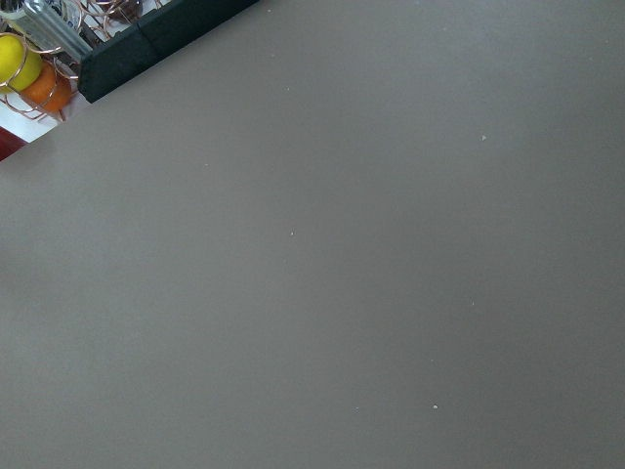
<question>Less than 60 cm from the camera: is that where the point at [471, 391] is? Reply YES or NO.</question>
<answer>YES</answer>
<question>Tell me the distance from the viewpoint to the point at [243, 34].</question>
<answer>Depth: 53.1 cm.</answer>
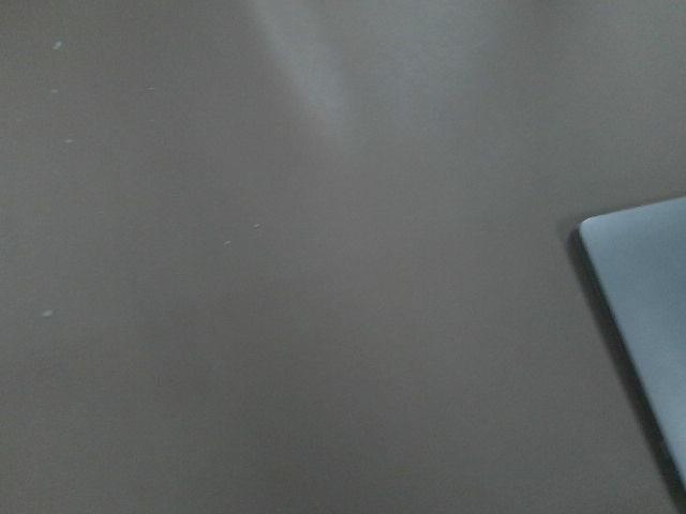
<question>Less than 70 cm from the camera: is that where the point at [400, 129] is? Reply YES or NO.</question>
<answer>YES</answer>
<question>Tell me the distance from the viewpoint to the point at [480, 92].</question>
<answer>Depth: 39.6 cm.</answer>
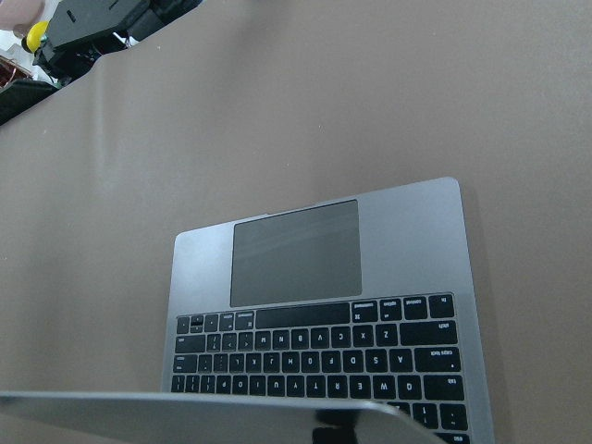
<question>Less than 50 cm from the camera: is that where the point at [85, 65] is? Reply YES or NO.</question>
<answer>NO</answer>
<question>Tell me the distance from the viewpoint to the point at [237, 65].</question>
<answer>Depth: 52.2 cm.</answer>
